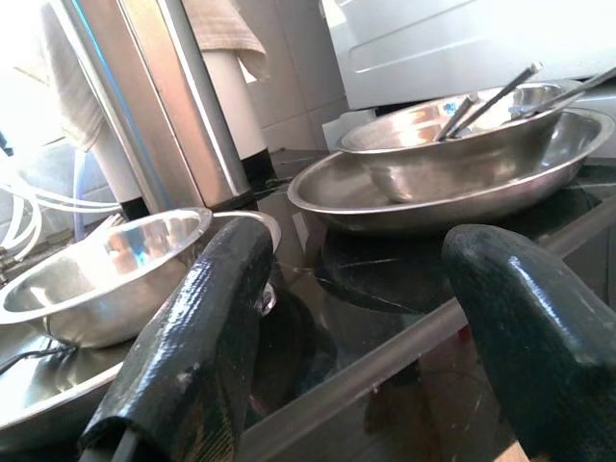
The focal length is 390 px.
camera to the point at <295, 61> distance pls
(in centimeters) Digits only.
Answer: 70.7
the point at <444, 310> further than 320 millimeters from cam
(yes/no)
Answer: No.
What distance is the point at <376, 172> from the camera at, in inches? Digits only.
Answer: 10.2
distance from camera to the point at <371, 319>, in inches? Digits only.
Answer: 6.6
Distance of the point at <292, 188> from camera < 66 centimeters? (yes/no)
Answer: Yes.
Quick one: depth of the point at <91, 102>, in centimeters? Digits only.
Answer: 44.6
